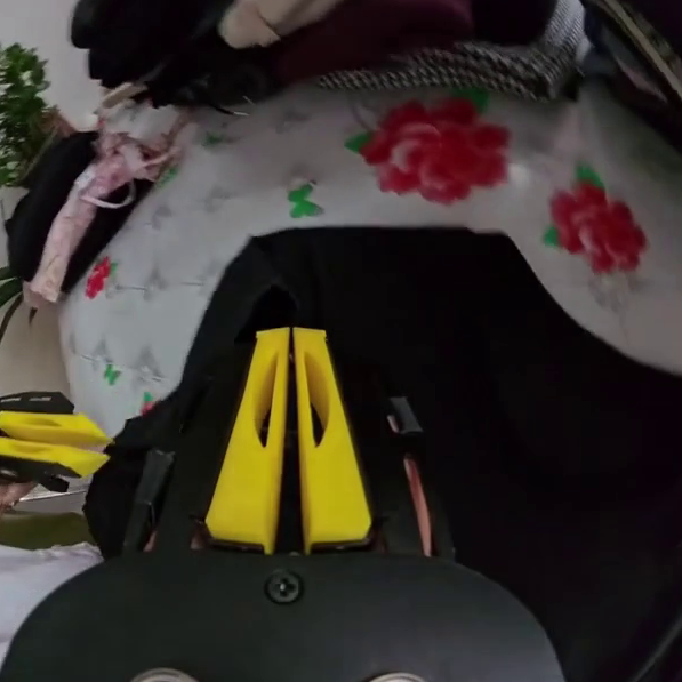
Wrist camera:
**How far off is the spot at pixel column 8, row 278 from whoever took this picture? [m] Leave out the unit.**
0.767

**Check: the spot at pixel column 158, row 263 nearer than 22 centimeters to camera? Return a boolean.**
False

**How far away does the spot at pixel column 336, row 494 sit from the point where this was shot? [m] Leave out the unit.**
0.066

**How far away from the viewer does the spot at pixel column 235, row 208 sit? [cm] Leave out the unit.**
32.3

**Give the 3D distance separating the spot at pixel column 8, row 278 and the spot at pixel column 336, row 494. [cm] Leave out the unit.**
145.4

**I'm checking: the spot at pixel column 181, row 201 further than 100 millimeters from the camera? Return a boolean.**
True

